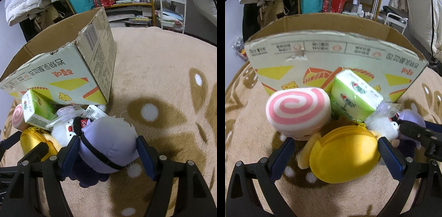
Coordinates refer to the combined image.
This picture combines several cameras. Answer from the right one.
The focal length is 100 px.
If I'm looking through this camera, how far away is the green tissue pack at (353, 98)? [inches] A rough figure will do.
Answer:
Looks like 4 inches.
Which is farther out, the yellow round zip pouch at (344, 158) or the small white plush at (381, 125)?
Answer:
The small white plush.
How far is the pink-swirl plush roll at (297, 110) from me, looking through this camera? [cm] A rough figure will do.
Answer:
Maybe 10 centimeters.
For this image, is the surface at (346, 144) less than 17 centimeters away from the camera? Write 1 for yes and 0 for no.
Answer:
1
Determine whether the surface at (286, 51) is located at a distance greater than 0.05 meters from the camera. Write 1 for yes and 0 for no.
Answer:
1
